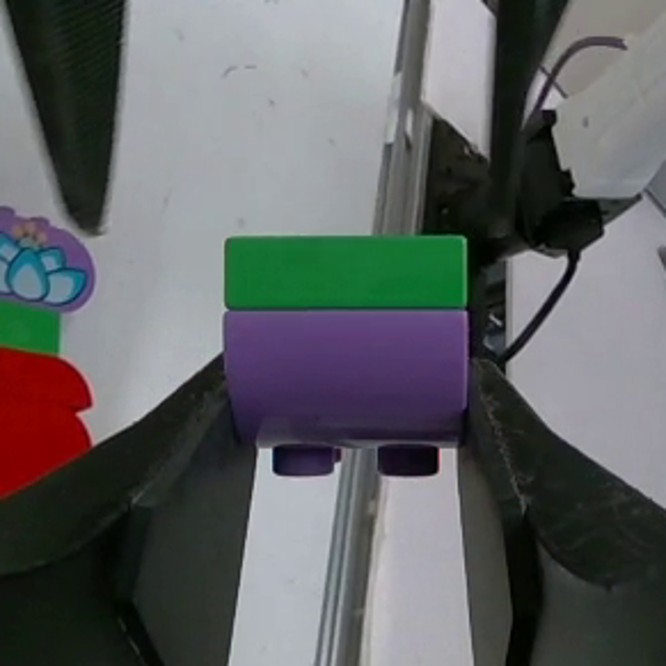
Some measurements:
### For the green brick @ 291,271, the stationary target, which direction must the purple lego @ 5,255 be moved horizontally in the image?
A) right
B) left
A

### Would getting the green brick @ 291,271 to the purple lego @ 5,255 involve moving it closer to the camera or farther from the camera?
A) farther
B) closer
A

